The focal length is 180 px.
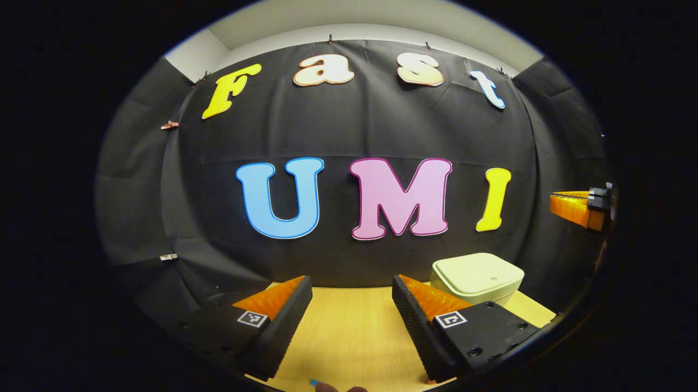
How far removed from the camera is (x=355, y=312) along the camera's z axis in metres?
0.528

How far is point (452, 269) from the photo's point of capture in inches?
13.65

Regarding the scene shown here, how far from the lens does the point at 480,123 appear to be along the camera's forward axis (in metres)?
0.483

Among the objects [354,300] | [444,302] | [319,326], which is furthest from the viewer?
[354,300]

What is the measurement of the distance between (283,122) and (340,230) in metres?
0.467

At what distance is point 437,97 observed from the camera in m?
0.483

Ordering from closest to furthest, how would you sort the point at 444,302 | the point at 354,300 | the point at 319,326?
the point at 444,302 → the point at 319,326 → the point at 354,300

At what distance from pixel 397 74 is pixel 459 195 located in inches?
22.09

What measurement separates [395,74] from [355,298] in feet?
3.343

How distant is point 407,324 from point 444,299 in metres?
0.030

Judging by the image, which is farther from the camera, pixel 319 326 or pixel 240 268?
pixel 240 268

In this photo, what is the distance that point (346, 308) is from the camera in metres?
0.554

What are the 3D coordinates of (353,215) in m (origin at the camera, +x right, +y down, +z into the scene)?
(0.011, 0.050, 0.568)

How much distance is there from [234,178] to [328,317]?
2.208ft

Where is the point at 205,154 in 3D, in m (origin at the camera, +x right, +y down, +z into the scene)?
(-0.607, -0.226, 0.518)

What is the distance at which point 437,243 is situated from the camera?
581mm

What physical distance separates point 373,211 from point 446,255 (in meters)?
0.364

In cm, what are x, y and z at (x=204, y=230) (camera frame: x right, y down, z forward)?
(-65.3, 14.3, 57.0)

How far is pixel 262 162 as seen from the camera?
20.82 inches

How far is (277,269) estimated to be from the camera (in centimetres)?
63.9

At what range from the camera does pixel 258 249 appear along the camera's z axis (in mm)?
607

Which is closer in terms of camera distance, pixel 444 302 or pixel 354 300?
pixel 444 302
